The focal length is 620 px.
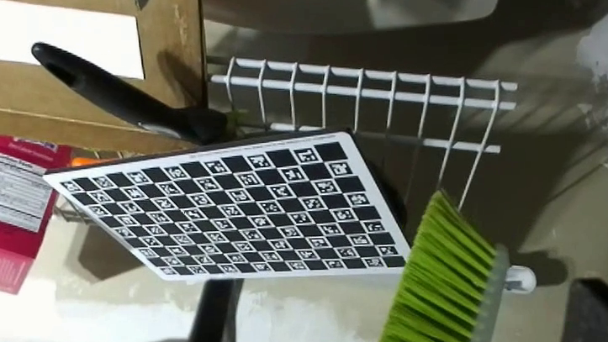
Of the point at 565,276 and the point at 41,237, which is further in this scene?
the point at 565,276

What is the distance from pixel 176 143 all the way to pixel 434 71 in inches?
20.12

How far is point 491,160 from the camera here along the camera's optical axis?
0.82 metres

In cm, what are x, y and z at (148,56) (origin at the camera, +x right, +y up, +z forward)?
(-11.8, 8.6, 47.2)

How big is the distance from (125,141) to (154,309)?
301 mm

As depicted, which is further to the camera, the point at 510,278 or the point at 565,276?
the point at 565,276

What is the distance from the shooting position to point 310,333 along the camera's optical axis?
71.0 centimetres

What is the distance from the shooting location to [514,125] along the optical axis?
2.796 ft

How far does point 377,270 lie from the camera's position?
575mm

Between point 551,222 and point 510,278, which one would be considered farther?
point 551,222

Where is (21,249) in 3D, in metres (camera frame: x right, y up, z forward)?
(-0.248, -0.070, 0.531)

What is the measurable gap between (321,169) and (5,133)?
26.8 cm

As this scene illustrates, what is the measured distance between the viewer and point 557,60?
0.91 meters

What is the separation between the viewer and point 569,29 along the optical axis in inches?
37.07

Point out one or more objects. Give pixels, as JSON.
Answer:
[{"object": "oblong lime-bristled plastic brush", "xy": [438, 313]}]

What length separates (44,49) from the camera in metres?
0.39

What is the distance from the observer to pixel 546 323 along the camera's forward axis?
691 mm

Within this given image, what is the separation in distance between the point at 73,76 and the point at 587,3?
830 mm
